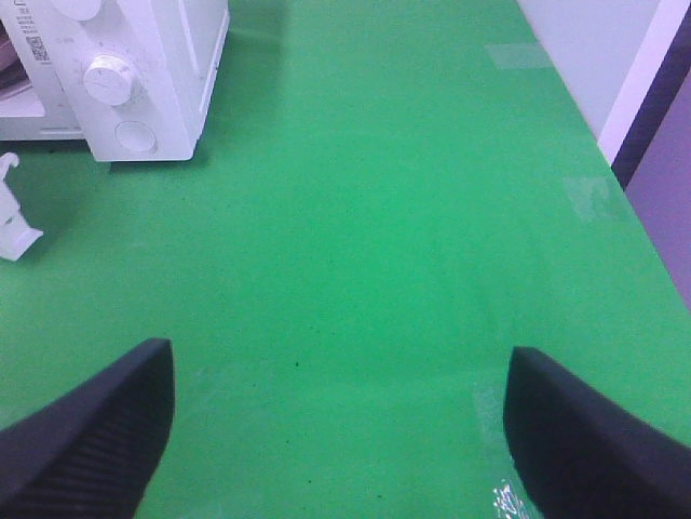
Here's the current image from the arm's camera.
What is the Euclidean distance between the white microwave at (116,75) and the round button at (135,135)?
7.2 centimeters
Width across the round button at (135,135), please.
3.4 centimeters
